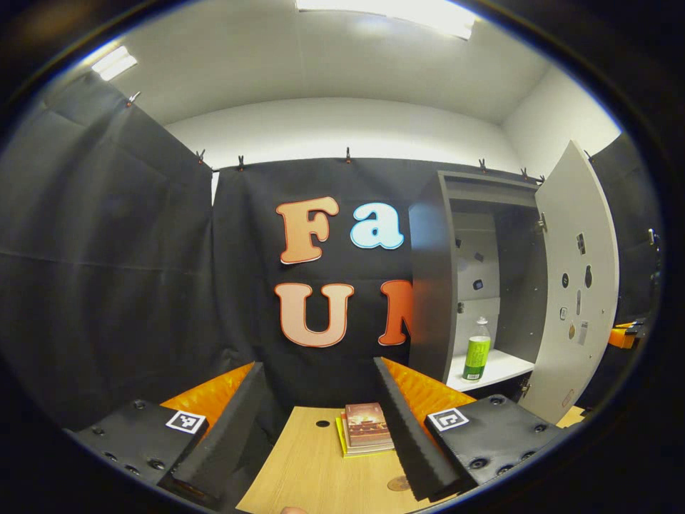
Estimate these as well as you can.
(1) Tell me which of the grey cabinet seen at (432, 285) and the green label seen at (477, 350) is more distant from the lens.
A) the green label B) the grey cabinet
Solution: B) the grey cabinet
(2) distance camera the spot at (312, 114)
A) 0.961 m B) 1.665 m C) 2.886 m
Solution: B) 1.665 m
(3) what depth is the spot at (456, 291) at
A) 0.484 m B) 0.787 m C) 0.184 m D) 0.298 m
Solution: A) 0.484 m
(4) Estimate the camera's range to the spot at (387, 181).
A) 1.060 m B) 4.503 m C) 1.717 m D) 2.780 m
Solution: A) 1.060 m
